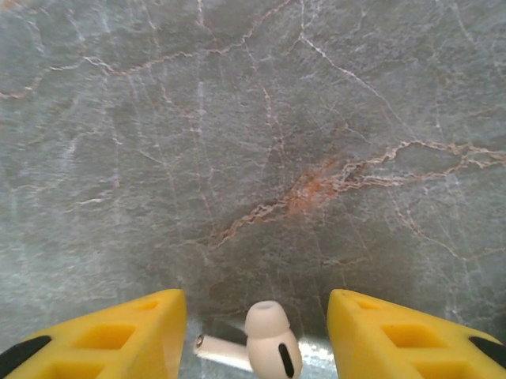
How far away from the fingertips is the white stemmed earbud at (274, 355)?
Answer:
Approximately 15 mm.
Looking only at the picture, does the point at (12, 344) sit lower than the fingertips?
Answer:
Yes.
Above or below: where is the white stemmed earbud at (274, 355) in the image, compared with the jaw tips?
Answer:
Below.
